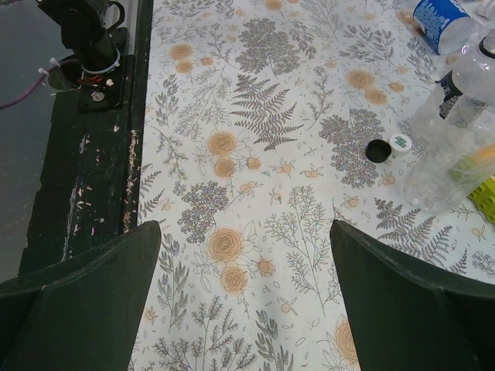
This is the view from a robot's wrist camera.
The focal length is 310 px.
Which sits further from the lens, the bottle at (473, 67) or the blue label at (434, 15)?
the blue label
